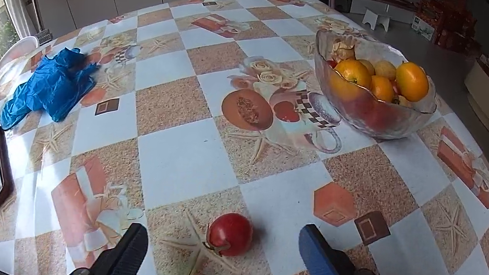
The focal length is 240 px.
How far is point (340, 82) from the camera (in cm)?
15.0
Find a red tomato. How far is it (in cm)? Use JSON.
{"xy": [230, 232], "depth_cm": 11.7}
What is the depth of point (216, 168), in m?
0.163
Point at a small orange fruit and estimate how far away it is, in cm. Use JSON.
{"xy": [412, 82], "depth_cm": 15.2}
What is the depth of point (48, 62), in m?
0.235
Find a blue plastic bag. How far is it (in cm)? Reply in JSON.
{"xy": [57, 84], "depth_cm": 20.3}
